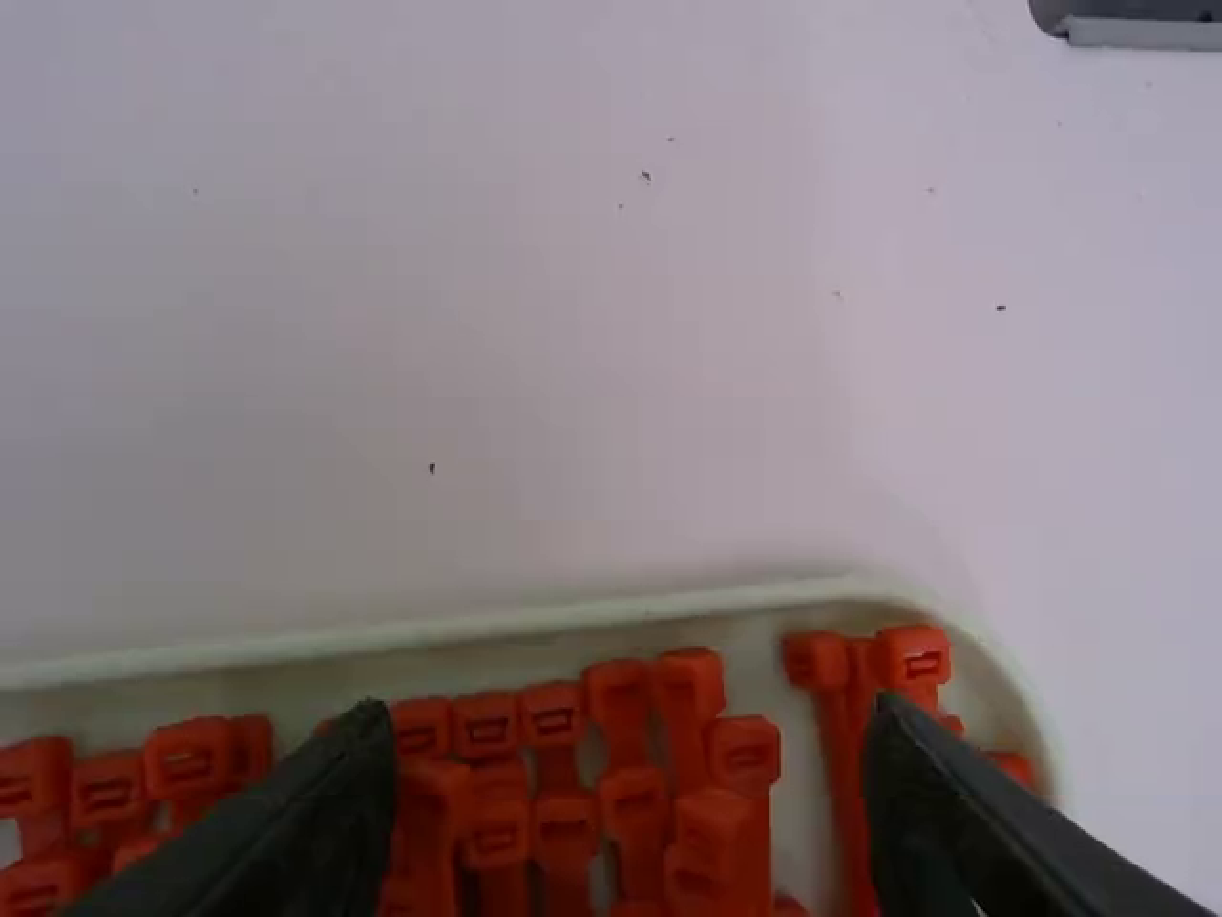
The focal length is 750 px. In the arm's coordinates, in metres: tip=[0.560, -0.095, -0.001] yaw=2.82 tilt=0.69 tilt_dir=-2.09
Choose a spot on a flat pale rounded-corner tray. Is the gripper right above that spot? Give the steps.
Flat pale rounded-corner tray: at (573, 616)
Going straight down, the gripper lands at: (618, 726)
Gap right in the image: about -0.006 m
Gap up in the image: about 0.016 m
Image right, in the arm's axes = (cos(yaw), sin(yaw)) = (cos(2.82), sin(2.82)) = (-0.949, 0.316)
Image up, in the arm's axes = (-sin(yaw), cos(yaw)) = (-0.316, -0.949)
Move = gap right * image right + gap up * image up = -0.006 * (-0.949, 0.316) + 0.016 * (-0.316, -0.949) = (0.001, -0.017) m
Target = tip + move = (0.560, -0.095) + (0.001, -0.017) = (0.561, -0.112) m
Distance to move = sqrt(0.001^2 + (-0.017)^2) = 0.017 m
Lined up (within 0.02 m)? 0.017 < 0.02, so yes
